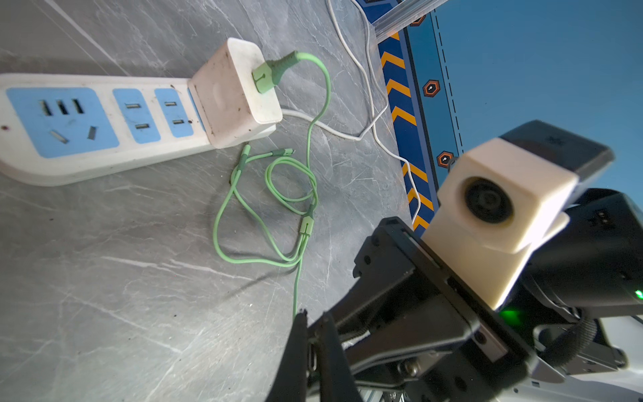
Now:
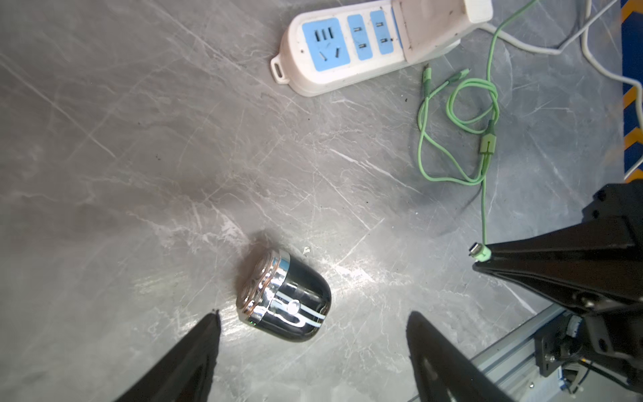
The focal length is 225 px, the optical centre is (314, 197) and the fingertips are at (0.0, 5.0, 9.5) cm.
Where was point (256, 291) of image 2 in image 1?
out of view
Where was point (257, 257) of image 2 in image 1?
out of view
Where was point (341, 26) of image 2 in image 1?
[100, 100]
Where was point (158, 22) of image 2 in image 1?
out of view
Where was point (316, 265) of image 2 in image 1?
out of view
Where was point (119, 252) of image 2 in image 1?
out of view
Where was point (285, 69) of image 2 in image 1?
out of view
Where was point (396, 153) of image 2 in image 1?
[217, 241]
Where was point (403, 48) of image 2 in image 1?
[206, 132]
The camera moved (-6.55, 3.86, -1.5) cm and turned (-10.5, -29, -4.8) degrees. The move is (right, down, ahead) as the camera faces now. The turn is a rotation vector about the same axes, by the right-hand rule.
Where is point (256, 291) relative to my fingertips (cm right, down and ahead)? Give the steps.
In image 1: out of view, so can't triangulate
Depth by eye: about 16.2 cm
Right of the camera: about -4.2 cm
Down from the camera: about 6.3 cm
From the fingertips = (right, down, depth) - fingertips = (-4.2, 6.3, 16.2) - (0.0, 5.0, 9.5) = (-4.2, 1.3, 6.7) cm
Would the fingertips close on that exact spot? no
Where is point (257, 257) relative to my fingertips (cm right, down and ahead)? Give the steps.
In image 1: out of view, so can't triangulate
Depth by eye: about 19.1 cm
Right of the camera: about -4.8 cm
Down from the camera: about 4.8 cm
From the fingertips = (right, down, depth) - fingertips = (-4.8, 4.8, 19.1) - (0.0, 5.0, 9.5) = (-4.8, -0.2, 9.6) cm
Would the fingertips close on that exact spot? no
